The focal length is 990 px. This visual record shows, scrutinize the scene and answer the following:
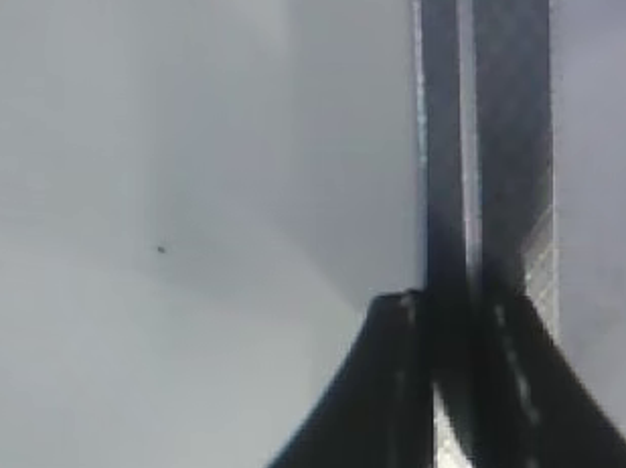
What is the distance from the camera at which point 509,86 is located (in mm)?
113

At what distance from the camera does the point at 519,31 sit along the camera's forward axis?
111 mm

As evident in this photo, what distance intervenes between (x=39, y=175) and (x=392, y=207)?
0.041 metres

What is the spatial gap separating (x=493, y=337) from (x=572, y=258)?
0.020m

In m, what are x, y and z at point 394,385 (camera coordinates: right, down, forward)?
(0.008, 0.014, 0.095)

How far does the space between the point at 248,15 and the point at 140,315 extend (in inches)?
1.54

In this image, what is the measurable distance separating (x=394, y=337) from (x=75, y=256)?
42 millimetres

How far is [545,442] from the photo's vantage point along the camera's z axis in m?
0.085

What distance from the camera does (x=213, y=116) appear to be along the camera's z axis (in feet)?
0.384

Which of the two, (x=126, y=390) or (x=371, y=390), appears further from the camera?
(x=126, y=390)

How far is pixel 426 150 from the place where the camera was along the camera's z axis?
0.118 meters

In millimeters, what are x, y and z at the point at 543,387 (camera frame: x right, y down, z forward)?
(22, 14, 94)

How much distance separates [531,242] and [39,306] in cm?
6.0

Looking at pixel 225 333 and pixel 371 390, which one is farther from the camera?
pixel 225 333

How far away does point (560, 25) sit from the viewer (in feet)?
0.360

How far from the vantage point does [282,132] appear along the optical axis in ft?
0.384

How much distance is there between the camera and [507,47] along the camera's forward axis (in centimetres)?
11.2

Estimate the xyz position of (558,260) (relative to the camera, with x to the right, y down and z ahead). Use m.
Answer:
(0.029, 0.003, 0.119)

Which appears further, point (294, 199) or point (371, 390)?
point (294, 199)

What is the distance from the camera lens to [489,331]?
10.5 centimetres
